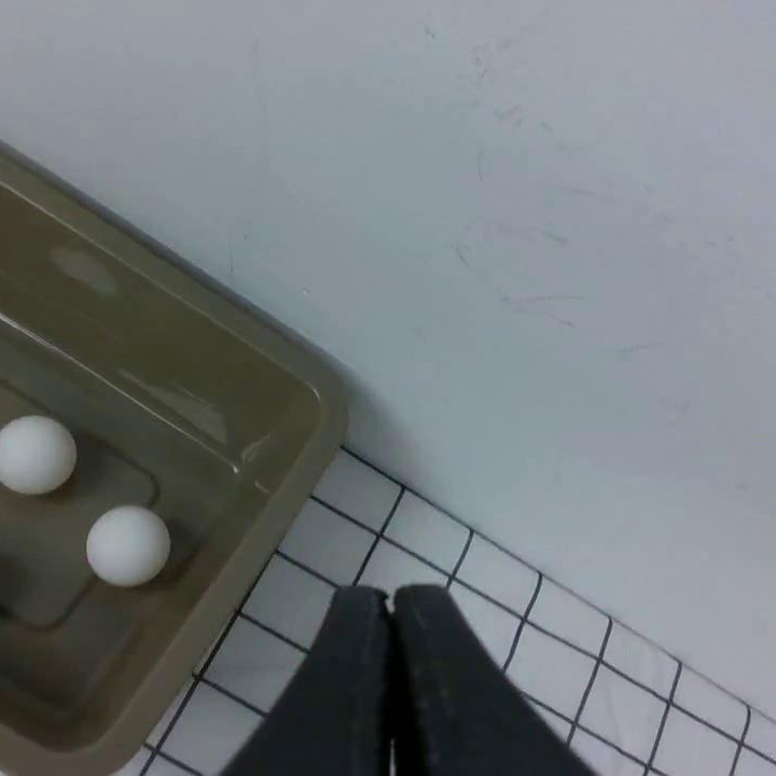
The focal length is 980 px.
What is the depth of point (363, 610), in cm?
10.6
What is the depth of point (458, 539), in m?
0.559
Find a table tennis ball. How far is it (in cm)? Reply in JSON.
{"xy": [33, 443], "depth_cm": 47.4}
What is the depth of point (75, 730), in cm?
44.5
